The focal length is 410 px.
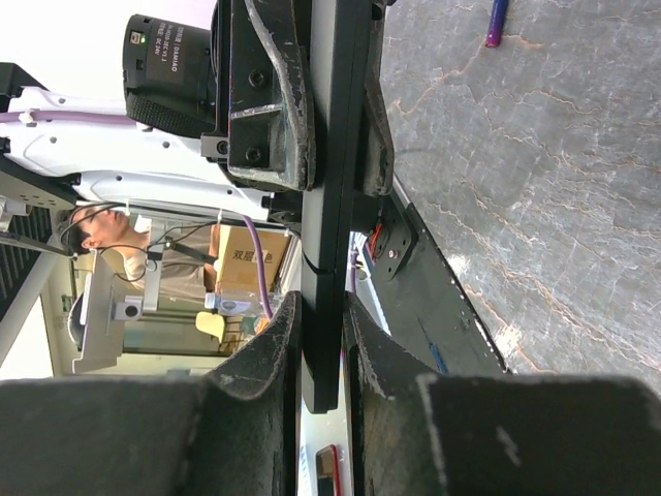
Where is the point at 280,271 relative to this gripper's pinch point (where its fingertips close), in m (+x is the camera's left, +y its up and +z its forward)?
(0.121, -0.039, 0.884)

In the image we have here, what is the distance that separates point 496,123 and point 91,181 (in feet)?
1.236

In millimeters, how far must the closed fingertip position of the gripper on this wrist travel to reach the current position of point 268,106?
74

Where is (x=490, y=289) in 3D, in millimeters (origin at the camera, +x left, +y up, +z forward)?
(-126, -32, 314)

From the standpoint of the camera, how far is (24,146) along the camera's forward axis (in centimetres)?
32.1

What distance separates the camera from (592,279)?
234mm

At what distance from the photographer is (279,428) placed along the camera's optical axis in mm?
60

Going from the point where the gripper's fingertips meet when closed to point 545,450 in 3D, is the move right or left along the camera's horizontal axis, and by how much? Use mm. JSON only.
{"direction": "right", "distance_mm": 19}

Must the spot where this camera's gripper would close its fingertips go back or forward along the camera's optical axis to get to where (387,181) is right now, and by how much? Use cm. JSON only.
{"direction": "back", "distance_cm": 4.4}

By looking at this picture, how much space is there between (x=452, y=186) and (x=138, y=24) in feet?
0.918

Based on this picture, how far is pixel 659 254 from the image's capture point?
0.202 metres

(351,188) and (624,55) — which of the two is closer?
(351,188)

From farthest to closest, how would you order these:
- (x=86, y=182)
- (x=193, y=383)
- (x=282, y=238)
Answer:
(x=282, y=238)
(x=86, y=182)
(x=193, y=383)

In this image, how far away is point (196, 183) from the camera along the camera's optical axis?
1.356 feet

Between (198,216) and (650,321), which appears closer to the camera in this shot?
(650,321)

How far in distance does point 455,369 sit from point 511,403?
1.091 feet

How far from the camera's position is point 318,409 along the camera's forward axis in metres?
0.134

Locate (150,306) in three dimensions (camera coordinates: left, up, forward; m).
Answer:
(0.372, -0.120, 0.839)

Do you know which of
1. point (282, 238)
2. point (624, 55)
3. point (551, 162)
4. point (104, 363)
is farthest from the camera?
point (282, 238)

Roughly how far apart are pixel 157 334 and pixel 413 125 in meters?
5.888

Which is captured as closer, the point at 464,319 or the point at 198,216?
the point at 464,319

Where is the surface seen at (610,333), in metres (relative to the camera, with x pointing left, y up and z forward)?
(-0.155, -0.047, 0.220)

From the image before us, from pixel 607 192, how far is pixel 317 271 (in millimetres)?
204

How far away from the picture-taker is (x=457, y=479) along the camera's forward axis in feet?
0.098

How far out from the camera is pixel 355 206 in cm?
47.4

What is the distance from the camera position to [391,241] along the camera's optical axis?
460 mm

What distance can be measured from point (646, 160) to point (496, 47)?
0.181 meters
